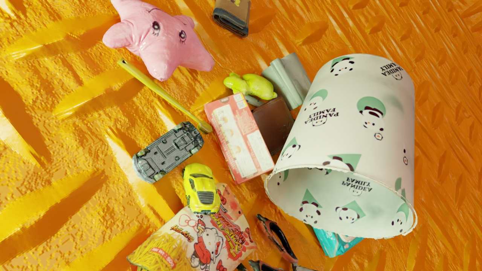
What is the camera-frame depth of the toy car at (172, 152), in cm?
53.5
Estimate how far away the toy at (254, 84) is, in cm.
68.6
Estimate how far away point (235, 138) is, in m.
0.60
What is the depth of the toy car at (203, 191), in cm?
52.4
